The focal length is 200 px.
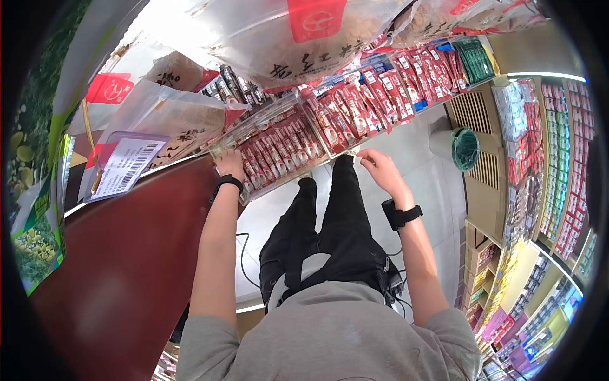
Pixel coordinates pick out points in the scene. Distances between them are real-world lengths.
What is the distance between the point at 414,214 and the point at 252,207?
108.6 cm

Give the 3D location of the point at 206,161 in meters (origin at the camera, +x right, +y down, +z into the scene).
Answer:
(-0.321, -0.078, 0.578)

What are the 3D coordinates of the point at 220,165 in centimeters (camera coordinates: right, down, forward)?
(-21.5, -5.2, 46.8)

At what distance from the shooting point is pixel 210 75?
0.785 ft

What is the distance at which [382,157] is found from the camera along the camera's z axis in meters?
0.37

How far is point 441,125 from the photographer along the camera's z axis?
1.07 metres

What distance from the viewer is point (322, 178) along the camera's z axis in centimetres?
112.7

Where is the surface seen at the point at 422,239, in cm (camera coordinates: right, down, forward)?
(22.1, 10.1, 30.8)

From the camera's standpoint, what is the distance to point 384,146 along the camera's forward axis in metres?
1.09

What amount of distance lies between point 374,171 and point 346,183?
373mm

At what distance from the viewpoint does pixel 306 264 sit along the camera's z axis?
38.2 cm

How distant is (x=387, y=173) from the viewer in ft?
1.18

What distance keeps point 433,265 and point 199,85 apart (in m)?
0.50

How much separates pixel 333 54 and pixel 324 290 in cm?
33.3

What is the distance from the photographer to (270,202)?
1213 mm

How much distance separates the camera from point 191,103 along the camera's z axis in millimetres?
134

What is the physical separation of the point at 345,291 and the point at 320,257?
0.11 m
